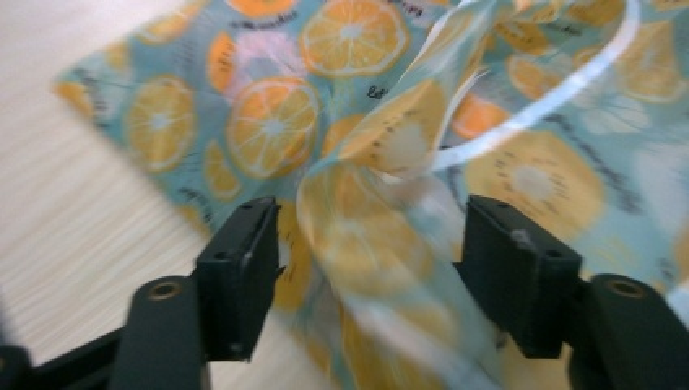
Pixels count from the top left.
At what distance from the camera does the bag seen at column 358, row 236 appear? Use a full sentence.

The depth of the bag seen at column 358, row 236 is 5.0 inches.

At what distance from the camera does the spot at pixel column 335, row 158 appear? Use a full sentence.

The depth of the spot at pixel column 335, row 158 is 5.1 inches.

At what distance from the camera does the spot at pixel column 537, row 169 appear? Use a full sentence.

The depth of the spot at pixel column 537, row 169 is 6.3 inches.

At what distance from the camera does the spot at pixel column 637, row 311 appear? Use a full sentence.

The depth of the spot at pixel column 637, row 311 is 2.3 inches.

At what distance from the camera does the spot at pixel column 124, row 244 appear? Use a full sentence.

The depth of the spot at pixel column 124, row 244 is 7.6 inches.

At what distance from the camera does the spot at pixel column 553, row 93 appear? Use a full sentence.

The depth of the spot at pixel column 553, row 93 is 6.8 inches.

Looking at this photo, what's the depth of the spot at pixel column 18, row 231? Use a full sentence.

The camera's distance to the spot at pixel column 18, row 231 comes out to 7.7 inches.

